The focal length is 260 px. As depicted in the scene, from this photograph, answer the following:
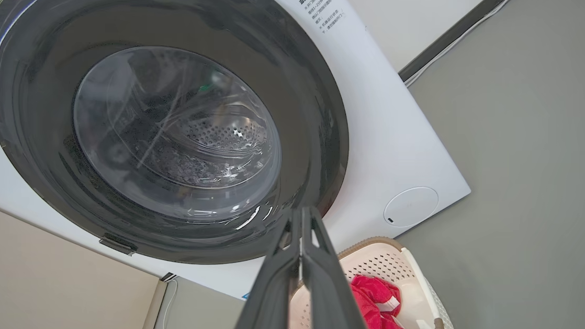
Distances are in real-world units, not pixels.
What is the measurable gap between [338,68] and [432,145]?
0.205 metres

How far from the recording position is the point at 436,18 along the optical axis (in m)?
0.676

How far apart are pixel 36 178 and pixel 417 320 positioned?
64.3 centimetres

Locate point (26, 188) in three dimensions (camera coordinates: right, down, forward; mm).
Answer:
(-439, 40, 412)

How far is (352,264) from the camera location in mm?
482

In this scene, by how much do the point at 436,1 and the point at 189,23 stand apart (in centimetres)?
67.2

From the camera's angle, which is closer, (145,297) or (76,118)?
(76,118)

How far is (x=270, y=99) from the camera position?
32.1 cm

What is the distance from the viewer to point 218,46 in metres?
0.280

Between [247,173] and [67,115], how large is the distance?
10.23 inches

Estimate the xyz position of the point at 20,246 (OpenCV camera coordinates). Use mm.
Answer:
(-777, 234, 702)

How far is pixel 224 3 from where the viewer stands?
0.252 m

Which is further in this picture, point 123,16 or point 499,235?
point 499,235

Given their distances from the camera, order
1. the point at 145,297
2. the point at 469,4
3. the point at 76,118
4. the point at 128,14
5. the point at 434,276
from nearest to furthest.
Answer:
the point at 128,14 < the point at 76,118 < the point at 434,276 < the point at 469,4 < the point at 145,297

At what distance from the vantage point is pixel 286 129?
13.82 inches

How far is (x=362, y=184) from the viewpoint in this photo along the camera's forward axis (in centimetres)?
44.4

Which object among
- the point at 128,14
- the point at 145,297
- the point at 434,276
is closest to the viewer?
the point at 128,14

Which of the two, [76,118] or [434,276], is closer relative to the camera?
[76,118]

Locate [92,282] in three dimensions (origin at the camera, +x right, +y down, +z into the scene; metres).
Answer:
(-0.650, 0.384, 0.812)

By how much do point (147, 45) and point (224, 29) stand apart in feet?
0.301

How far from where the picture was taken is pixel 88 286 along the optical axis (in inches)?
31.60

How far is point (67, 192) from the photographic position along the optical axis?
1.296 ft
